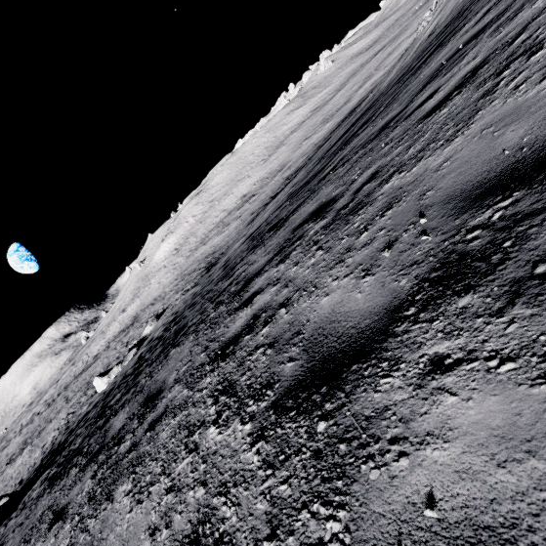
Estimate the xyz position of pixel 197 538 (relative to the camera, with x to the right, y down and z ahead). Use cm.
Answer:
(-39, 139, 162)

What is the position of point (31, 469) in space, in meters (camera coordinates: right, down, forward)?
(-18.52, 15.09, 23.91)

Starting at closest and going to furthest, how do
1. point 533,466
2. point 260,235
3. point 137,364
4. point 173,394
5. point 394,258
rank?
1. point 533,466
2. point 394,258
3. point 173,394
4. point 260,235
5. point 137,364

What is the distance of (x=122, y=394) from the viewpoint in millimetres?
9258

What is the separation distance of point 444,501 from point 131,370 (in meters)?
15.5

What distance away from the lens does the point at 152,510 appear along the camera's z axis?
7.40 feet

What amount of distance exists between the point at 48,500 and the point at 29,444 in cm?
4468

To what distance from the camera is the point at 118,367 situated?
24.9 metres

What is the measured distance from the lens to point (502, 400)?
94 centimetres

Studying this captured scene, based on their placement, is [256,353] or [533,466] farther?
[256,353]

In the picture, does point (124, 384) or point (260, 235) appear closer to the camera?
point (260, 235)

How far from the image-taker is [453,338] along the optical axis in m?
1.25

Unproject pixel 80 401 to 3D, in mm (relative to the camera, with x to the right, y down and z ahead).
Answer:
(-19872, 13336, 32254)

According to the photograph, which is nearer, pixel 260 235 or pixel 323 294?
pixel 323 294

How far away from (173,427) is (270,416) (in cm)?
181

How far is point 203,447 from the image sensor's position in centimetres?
233

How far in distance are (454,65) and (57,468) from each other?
43.3ft

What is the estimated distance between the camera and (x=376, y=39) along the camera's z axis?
241 feet

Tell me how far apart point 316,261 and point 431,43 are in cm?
1052

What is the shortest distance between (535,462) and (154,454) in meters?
3.23

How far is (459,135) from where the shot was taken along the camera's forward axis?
9.03 ft

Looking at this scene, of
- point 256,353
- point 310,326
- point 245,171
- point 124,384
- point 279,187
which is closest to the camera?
point 310,326

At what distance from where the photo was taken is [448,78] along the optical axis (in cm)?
472
